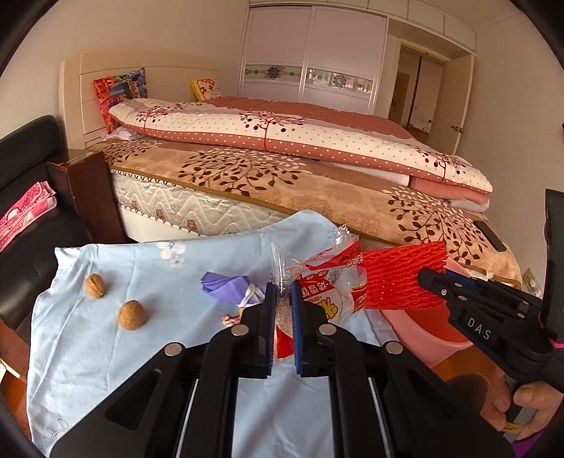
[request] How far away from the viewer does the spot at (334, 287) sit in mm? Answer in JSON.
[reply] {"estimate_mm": 137}
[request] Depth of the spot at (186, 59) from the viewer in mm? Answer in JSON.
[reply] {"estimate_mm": 1300}
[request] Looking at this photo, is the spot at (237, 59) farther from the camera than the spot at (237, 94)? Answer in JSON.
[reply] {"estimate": false}
